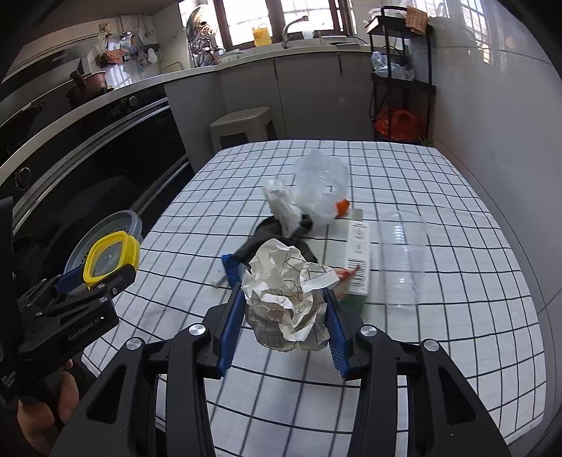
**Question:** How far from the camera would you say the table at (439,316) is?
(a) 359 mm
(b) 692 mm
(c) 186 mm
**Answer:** (c)

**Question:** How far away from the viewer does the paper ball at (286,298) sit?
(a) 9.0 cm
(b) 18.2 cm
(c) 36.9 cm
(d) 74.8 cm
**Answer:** (a)

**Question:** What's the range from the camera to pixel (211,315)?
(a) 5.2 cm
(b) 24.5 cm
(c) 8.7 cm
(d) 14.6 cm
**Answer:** (c)

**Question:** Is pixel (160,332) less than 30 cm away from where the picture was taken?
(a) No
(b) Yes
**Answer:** (b)

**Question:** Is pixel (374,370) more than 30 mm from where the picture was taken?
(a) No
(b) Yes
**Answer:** (b)

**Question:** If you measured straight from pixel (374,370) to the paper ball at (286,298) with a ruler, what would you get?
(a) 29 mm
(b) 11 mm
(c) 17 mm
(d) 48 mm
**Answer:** (d)

